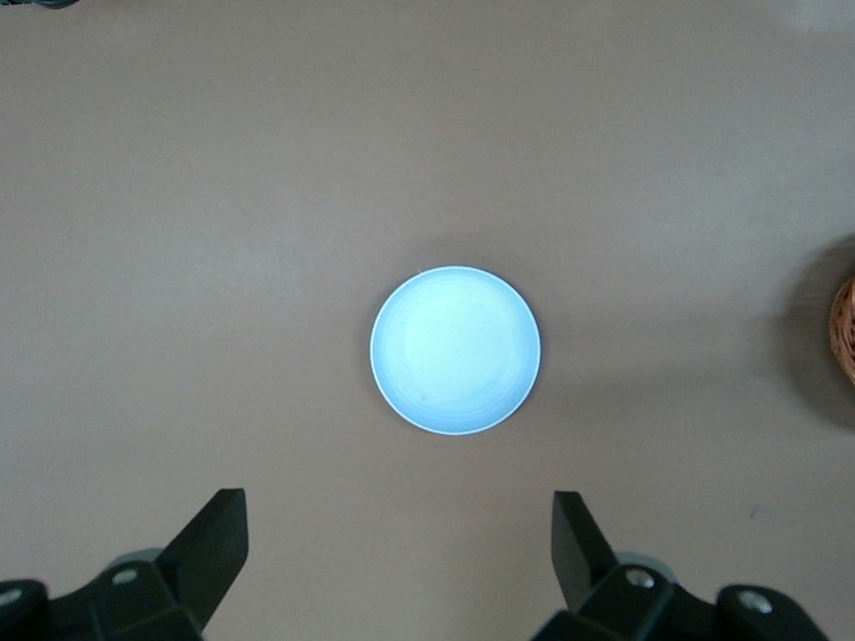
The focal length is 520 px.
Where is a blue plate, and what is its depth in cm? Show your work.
Location: (454, 350)
Edges: (369, 350), (540, 350)
Size in pixels = 540 − 369 = 171 px
Real size ≈ 20.2 cm
Distance = focal length × real size / size in pixels = 520 × 20.2 / 171 = 61.4 cm
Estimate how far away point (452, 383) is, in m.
0.629
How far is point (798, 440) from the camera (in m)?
0.638
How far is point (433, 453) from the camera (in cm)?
64.6
